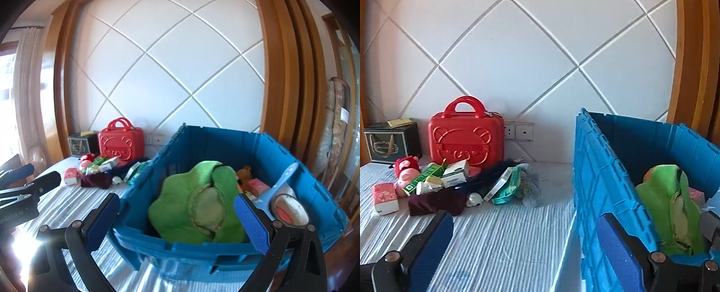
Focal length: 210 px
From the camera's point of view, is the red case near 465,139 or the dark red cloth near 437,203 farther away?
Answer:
the red case
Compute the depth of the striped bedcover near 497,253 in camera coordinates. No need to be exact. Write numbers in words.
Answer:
four hundred seventy-six millimetres
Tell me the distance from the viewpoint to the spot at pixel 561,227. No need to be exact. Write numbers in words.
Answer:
five hundred eighty-five millimetres
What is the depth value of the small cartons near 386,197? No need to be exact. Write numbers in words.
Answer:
five hundred twenty-nine millimetres
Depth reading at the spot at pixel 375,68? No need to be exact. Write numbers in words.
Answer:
seven hundred seventy-six millimetres
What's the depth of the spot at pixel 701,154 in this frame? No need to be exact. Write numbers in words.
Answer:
five hundred ten millimetres
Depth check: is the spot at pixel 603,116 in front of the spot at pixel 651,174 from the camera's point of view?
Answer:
nope
